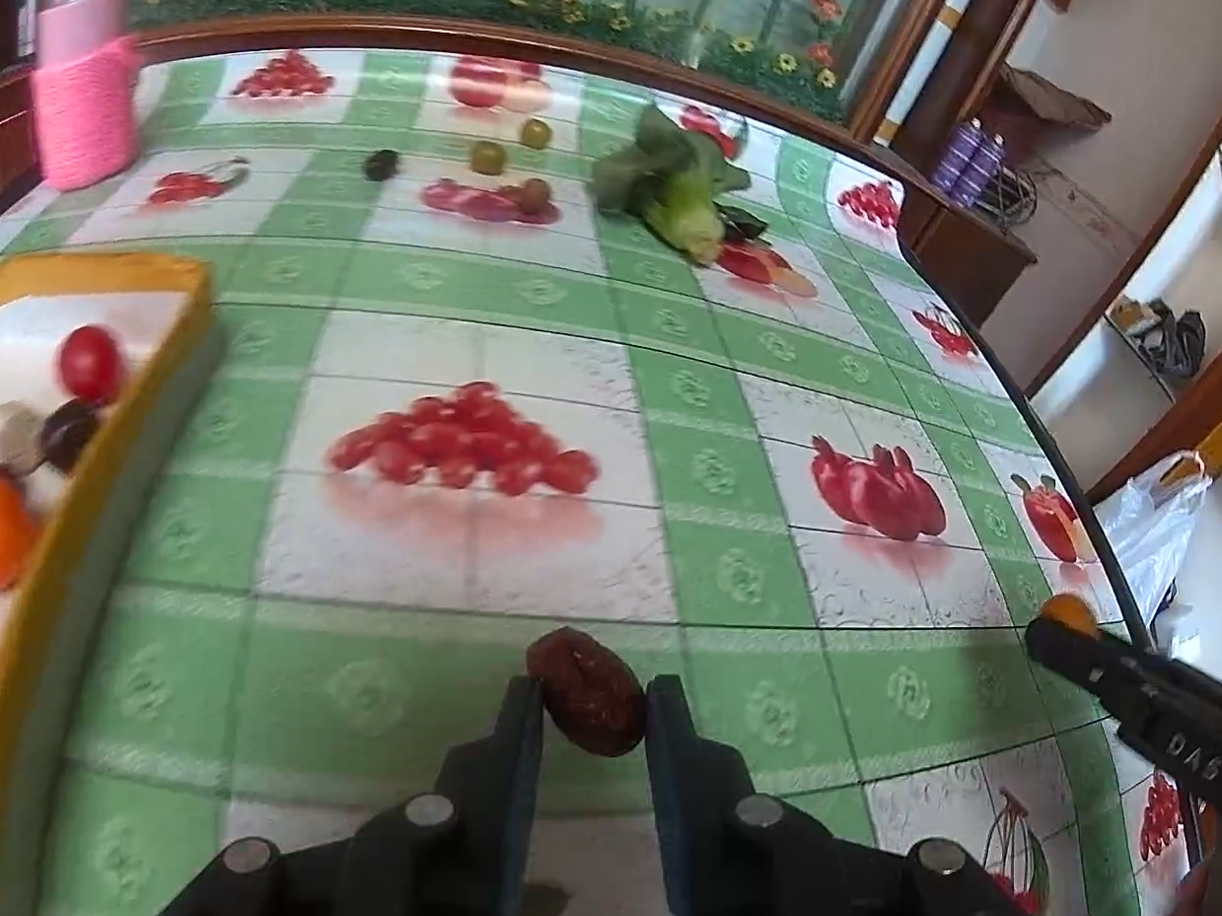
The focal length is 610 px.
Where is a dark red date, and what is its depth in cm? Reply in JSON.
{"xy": [588, 692], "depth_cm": 11.6}
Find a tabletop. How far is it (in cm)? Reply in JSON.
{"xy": [502, 293], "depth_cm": 27.2}
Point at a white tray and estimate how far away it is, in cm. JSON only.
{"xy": [107, 268], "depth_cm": 16.1}
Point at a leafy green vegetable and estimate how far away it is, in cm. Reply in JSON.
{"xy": [680, 189], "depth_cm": 33.1}
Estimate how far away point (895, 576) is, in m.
0.240
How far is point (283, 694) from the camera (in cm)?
14.6
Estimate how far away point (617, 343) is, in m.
0.272
